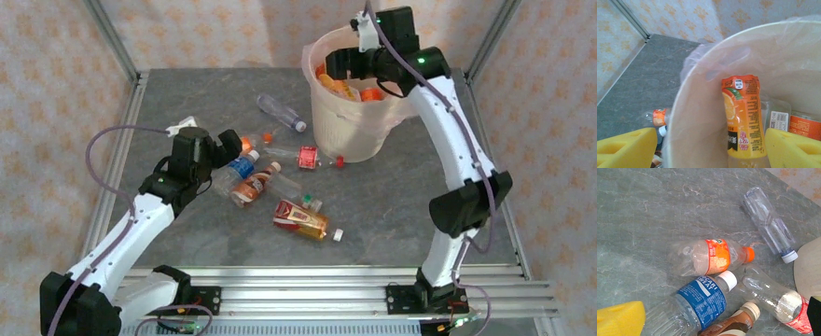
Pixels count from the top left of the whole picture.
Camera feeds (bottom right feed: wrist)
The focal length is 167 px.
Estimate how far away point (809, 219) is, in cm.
51.4
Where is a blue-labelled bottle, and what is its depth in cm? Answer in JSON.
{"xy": [702, 300], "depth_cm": 21.2}
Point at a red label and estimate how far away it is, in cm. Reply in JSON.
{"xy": [800, 321], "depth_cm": 28.5}
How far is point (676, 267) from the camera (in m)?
0.234
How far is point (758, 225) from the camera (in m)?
0.374
